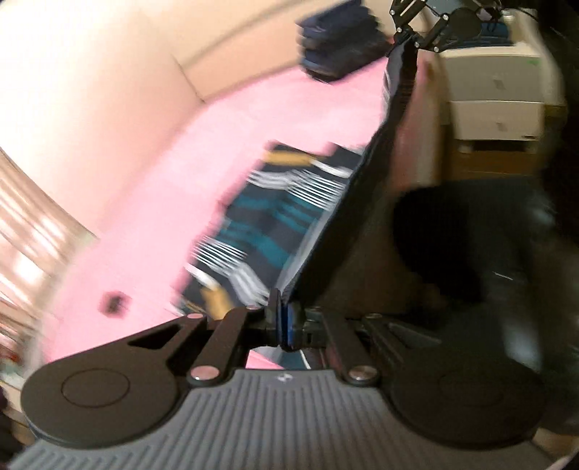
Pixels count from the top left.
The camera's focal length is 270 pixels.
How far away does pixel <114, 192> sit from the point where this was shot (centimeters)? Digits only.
140.1
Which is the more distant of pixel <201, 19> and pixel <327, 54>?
pixel <201, 19>
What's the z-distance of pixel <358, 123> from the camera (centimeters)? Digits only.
61.7
